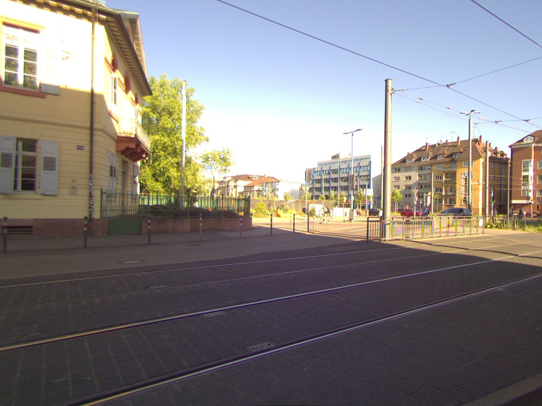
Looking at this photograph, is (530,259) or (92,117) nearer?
(530,259)

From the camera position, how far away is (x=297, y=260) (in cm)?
814

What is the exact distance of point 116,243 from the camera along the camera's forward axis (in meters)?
11.7

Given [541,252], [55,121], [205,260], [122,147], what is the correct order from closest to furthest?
[205,260] < [541,252] < [55,121] < [122,147]

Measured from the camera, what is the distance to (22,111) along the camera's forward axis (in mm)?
13084

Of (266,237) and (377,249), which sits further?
(266,237)

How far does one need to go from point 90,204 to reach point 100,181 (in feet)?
3.31

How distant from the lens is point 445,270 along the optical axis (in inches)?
276

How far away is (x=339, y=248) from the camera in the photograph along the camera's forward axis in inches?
405

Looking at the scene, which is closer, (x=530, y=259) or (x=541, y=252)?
(x=530, y=259)

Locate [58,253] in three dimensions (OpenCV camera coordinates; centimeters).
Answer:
(-600, 138, 978)

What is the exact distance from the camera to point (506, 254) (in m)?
9.26

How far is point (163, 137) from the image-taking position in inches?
1994

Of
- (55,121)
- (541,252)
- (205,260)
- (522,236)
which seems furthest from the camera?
(522,236)

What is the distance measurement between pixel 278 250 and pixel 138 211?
12.1 meters

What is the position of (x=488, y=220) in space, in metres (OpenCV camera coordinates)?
(14.98, 1.12, 22.06)

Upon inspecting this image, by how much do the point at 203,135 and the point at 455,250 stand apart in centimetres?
5728

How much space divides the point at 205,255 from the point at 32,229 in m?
8.42

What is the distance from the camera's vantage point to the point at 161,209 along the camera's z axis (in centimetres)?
1603

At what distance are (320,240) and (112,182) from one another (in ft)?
34.4

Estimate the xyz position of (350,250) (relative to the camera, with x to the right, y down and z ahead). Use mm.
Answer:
(2416, 1386, 10028)

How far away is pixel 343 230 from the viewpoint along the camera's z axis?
18.0 meters

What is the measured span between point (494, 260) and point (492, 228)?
13.4m
